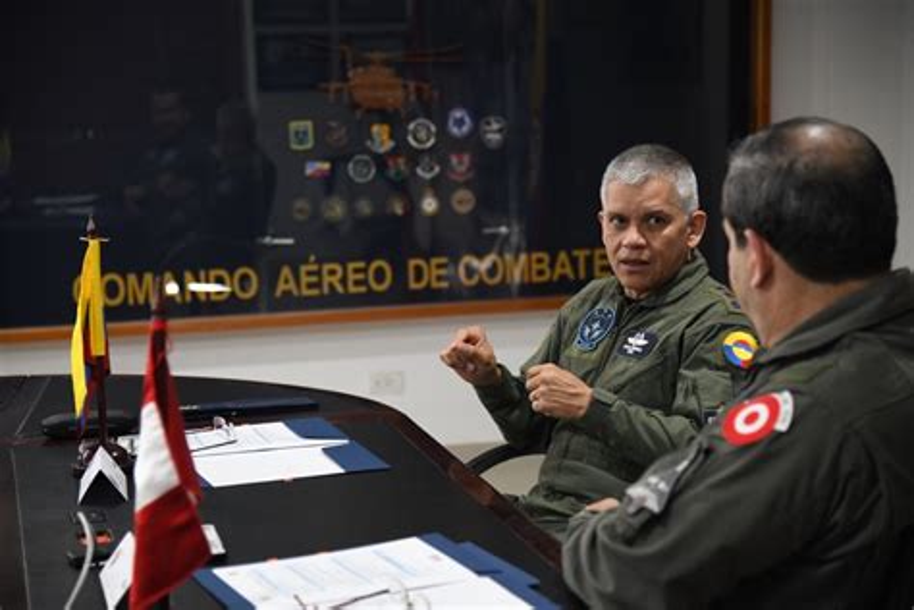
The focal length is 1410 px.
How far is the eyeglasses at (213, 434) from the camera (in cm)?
291.2
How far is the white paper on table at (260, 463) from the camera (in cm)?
267.8
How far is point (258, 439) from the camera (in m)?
2.88
